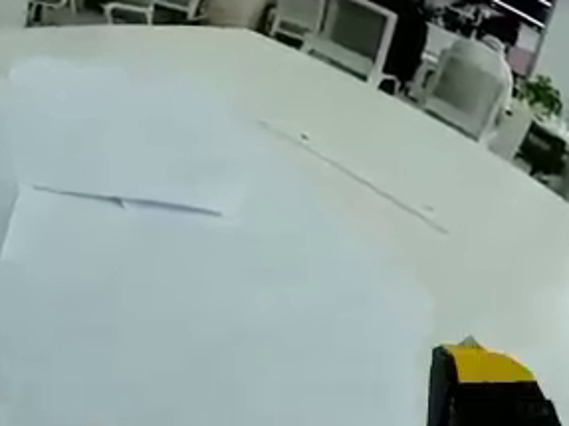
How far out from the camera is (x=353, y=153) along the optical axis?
0.579m

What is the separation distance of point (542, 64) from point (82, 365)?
5.892 m

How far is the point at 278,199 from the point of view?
404 millimetres

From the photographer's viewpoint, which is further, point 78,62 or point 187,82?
point 187,82

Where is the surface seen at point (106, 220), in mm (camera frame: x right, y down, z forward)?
(-130, 8, 287)

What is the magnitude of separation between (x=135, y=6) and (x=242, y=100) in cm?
177.3

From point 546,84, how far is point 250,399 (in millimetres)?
3659

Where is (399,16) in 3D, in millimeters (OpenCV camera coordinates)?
(634, -988, 1947)

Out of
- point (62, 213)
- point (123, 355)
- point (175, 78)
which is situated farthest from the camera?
point (175, 78)

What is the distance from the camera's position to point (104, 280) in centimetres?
24.3

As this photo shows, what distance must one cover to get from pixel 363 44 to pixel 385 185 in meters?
1.790

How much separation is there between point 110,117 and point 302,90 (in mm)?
435

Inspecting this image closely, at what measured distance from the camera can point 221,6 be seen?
328.4 cm

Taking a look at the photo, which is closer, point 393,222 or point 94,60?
point 393,222

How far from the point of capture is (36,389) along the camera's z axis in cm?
16.8

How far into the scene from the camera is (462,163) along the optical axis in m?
0.757

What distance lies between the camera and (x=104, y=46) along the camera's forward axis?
24.35 inches

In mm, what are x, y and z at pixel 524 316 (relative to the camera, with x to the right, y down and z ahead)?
(263, 116, 390)

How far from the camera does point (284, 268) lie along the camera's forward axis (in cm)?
32.2

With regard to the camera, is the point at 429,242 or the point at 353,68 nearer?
the point at 429,242

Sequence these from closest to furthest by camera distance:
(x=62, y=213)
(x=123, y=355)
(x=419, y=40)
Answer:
(x=123, y=355) → (x=62, y=213) → (x=419, y=40)

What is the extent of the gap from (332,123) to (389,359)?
0.454 meters

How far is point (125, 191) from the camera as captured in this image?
326mm
